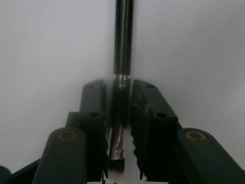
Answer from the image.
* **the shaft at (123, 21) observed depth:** 94 mm.
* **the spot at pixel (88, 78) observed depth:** 101 mm.
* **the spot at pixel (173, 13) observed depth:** 100 mm.
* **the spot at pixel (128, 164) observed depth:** 113 mm.
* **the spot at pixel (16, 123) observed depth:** 102 mm.
